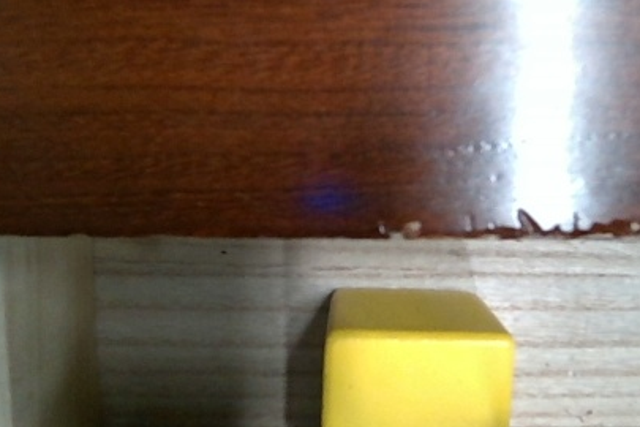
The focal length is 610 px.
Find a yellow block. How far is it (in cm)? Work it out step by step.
Position in the image: (419, 359)
Endpoints: (324, 397), (509, 404)
Apparent span = sqrt((509 - 324)**2 + (404 - 397)**2) = 185 px
Actual span ~ 4.8 cm
Distance from the camera = focal length * actual span / apparent span = 610 * 4.8 / 185 = 15.8 cm
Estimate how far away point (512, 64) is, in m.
0.112
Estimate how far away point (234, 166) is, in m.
0.110
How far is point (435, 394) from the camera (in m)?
0.159
